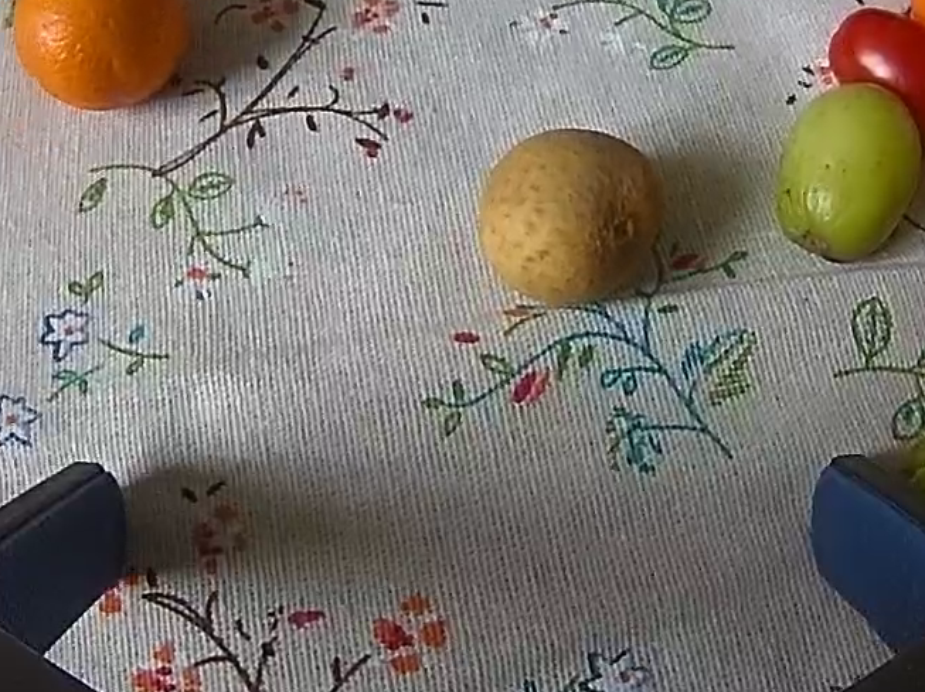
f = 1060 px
When the orange @ (102, 3) is pulled away from the kiwi @ (575, 201), which side of the orange @ (102, 3) goes last, left or right? Format: JSON

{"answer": "right"}

Scanning this photo from top to bottom, which of the kiwi @ (575, 201) or the orange @ (102, 3) do you reach last? Format: JSON

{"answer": "the kiwi"}

Claim one: the orange @ (102, 3) sits left of the kiwi @ (575, 201). Claim two: the orange @ (102, 3) sits right of the kiwi @ (575, 201). Which claim is true, the second claim or the first claim? Format: JSON

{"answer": "the first claim"}

In OpenGL-style texture coordinates with v = 0 at the bottom of the image, which has the greater v, the kiwi @ (575, 201) or the orange @ (102, 3)? Format: JSON

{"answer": "the orange"}

